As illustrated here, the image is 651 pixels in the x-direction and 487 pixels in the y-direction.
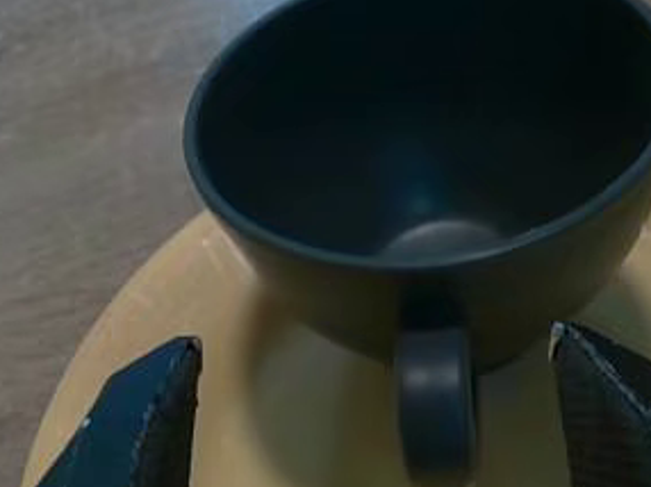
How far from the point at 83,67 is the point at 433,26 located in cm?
19.0

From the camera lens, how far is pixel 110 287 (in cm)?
27.9

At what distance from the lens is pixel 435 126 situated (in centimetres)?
24.4

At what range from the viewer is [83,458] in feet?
0.262

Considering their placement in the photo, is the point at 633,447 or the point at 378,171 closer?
the point at 633,447

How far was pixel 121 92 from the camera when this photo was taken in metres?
0.357

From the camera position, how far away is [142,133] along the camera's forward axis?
13.21 inches

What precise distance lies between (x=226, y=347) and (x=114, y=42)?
0.650ft

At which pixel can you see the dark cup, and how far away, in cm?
[435,146], 24.5 cm

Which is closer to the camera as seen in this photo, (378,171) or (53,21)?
(378,171)

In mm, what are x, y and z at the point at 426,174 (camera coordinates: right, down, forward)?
(27, -18, 246)

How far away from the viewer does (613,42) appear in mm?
206

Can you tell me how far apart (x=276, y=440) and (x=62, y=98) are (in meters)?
0.201

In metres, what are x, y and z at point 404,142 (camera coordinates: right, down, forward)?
(0.021, -0.026, 0.245)

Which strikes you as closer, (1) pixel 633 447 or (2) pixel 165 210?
(1) pixel 633 447

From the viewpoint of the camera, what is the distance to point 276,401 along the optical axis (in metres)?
0.221

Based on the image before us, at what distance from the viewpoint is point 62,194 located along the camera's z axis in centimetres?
31.8

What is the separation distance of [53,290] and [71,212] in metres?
0.036
